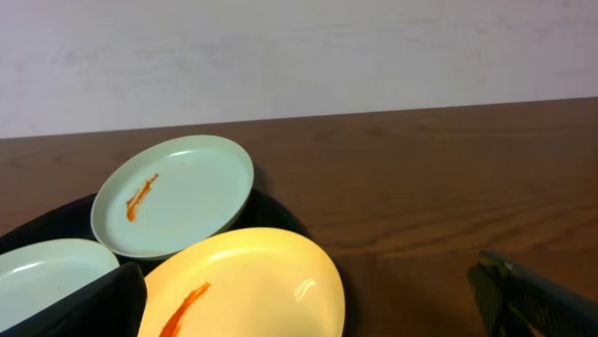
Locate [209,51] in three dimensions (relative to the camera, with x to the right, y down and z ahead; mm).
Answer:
(-149, -193, 548)

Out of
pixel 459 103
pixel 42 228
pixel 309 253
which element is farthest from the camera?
pixel 459 103

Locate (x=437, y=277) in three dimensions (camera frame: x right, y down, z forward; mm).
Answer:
(123, 97, 297)

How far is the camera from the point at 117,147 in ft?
1.88

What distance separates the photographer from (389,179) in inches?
16.88

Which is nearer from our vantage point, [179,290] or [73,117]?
[179,290]

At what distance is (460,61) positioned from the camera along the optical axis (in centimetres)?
55.8

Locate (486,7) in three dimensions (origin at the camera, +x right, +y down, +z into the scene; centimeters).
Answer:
(29.4, -25.2, 51.3)

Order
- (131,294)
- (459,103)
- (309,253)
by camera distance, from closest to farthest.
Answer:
(131,294), (309,253), (459,103)

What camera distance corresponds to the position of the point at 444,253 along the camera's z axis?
0.32 m

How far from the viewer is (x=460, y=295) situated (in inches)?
11.04

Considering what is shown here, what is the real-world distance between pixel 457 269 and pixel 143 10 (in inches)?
21.91

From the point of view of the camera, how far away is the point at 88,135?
62.7 cm

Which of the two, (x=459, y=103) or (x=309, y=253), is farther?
(x=459, y=103)

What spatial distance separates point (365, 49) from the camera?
1.796 feet

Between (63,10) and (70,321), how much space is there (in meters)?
0.62

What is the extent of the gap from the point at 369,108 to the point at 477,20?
21.8cm

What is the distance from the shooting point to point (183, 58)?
0.55m

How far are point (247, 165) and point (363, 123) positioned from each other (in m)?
0.26

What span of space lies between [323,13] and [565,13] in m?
0.38

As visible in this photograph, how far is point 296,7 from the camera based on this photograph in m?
0.51

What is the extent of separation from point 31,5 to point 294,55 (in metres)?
0.42

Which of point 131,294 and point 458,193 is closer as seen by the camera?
point 131,294
